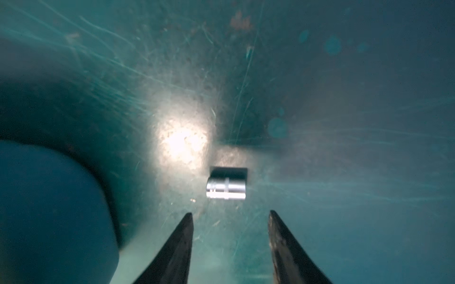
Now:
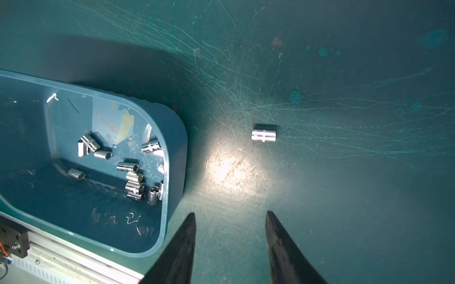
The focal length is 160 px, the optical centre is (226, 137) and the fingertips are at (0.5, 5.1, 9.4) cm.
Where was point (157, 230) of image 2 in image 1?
out of view
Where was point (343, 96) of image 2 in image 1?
[359, 125]
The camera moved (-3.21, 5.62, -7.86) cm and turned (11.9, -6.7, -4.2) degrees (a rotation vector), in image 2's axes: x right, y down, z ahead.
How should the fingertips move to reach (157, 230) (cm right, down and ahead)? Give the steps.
Same point in image 1: out of view, so can't triangulate
Depth by eye ≈ 18.5 cm
Right of the camera ≈ -8.0 cm
Down from the camera ≈ 10.1 cm
From the fingertips = (right, down, depth) − fingertips = (-8.0, 10.1, 18.5) − (0.5, 5.1, 9.4) = (-8.5, 5.0, 9.1) cm
Between the fingers? no
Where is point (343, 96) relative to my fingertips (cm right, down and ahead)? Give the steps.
Same point in image 1: (359, 125)
Lens distortion: small
With the camera's turn undone = (359, 125) rotated by (-11.9, 6.7, 4.2) degrees = (396, 171)
Parallax in y = 171 − 96 = 75 px
Pixels from centre = 171 − 137 = 34 px
Depth = (focal length × move down − pixels from centre × move ahead) ÷ parallax = (160 × 5.62 − 34 × (-7.86)) ÷ 75 = (899.2 − (-267.24)) ÷ 75 = 1166.44 ÷ 75 = 15.6 cm
Right of the camera ≈ 11.5 cm
Down from the camera ≈ -3.8 cm
From the fingertips = (right, down, depth) − fingertips = (11.5, -3.8, 15.6) − (0.5, 5.1, 9.4) = (11.0, -8.9, 6.2) cm
Between the fingers? no
